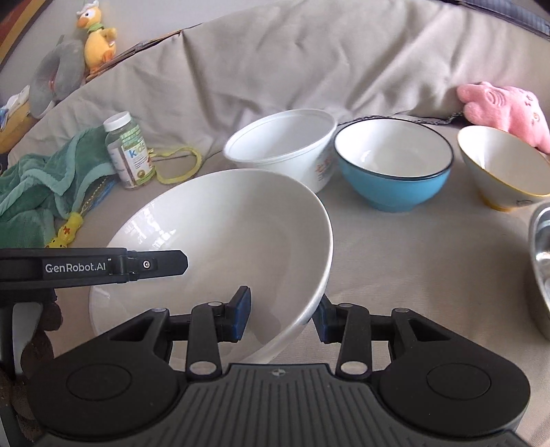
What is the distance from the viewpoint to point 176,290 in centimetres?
17.4

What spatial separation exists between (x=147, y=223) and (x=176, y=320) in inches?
4.67

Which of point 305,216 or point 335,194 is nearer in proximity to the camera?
point 305,216

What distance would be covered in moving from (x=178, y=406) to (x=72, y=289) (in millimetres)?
435

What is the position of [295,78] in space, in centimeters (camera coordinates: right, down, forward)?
(3.1, -30.7, 44.8)

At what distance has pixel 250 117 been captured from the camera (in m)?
0.523

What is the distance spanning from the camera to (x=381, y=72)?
1.311 ft

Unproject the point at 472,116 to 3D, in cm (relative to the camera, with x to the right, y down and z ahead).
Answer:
(37.3, -22.4, 35.3)

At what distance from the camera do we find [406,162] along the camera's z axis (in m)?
0.291

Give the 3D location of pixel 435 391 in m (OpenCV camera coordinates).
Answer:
(0.036, 0.036, 0.042)

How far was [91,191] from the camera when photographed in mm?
460

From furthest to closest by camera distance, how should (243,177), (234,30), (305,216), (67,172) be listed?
(67,172)
(234,30)
(243,177)
(305,216)

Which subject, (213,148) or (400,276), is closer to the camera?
(400,276)

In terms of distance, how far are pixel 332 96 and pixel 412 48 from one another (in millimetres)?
200

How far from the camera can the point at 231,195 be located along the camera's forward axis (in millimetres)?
185

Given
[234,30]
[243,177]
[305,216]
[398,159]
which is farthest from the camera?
[234,30]

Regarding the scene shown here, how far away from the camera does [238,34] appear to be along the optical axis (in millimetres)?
396

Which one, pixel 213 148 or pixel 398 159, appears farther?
pixel 213 148

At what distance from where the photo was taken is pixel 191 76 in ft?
1.557

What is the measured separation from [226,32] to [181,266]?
0.485 meters

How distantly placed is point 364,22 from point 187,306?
534mm

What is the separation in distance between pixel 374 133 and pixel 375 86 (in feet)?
0.673

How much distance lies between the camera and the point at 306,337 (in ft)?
0.683
